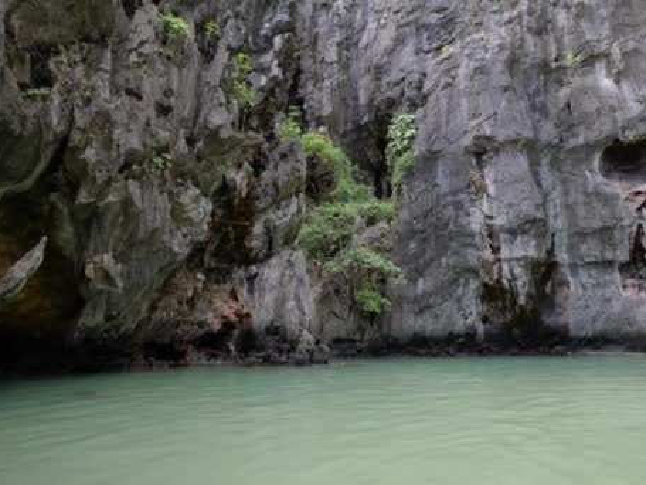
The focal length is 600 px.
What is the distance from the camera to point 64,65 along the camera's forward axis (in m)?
10.3

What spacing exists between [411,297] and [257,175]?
6.92m

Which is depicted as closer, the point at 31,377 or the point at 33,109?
the point at 33,109

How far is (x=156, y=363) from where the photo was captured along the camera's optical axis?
1381 cm

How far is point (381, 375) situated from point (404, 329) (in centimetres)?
822

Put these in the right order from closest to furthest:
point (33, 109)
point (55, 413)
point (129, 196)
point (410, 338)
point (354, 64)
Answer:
point (55, 413), point (33, 109), point (129, 196), point (410, 338), point (354, 64)

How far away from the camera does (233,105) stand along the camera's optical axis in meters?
13.6

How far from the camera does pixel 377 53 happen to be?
2393 centimetres

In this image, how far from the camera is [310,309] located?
15.5 meters

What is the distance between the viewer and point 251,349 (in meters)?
14.7

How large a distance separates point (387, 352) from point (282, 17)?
11828mm

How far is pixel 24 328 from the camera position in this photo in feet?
39.0

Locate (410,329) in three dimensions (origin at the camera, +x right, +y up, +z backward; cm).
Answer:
(277, -277, -1906)

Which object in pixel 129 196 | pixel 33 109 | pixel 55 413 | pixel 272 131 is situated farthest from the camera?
pixel 272 131

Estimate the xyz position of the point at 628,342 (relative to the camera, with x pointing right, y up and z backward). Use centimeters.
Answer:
(871, -285, -1678)

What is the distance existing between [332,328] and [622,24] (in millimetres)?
13322

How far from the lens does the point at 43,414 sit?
6.32 m

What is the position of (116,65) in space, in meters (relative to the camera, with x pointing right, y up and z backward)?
(-3.80, 3.26, -11.40)

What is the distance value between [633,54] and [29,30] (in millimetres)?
16952

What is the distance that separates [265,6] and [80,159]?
12.0m

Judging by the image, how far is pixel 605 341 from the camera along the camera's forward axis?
17186 mm

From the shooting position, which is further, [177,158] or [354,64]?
[354,64]
